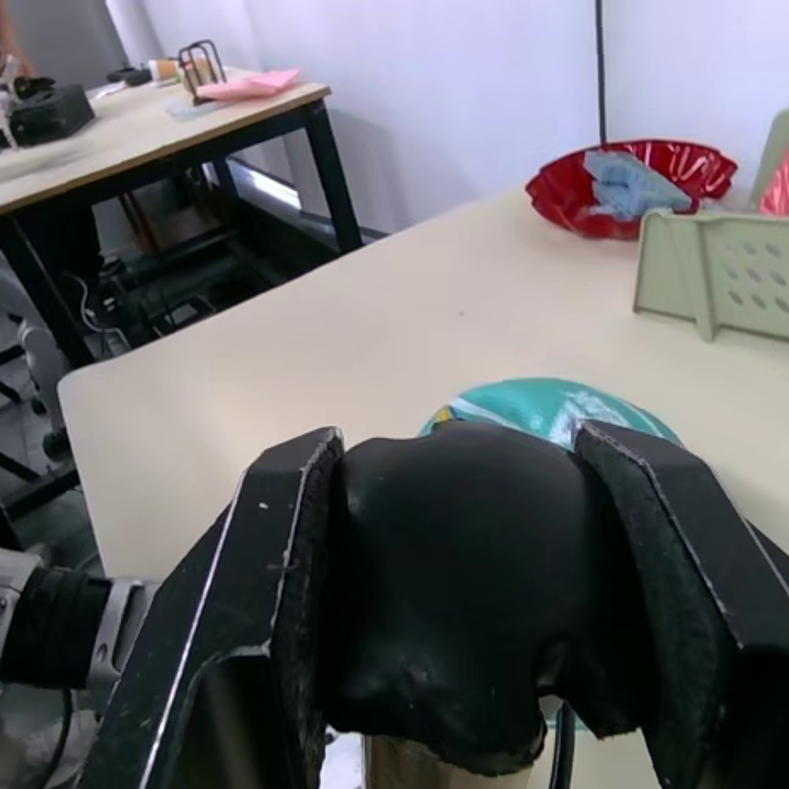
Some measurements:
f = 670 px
A scanner reads this picture one horizontal line at a time, beginning with the bottom line. Which of the black handle or the ball does it reach first?
=> the black handle
If this photo were cut into a left photo and a right photo, which one, right or left, would the ball mostly fit into?
=> right
If the lens is focused on the black handle, should I tell the photographer to turn the focus nearer or farther to sharpen the ball?
=> farther
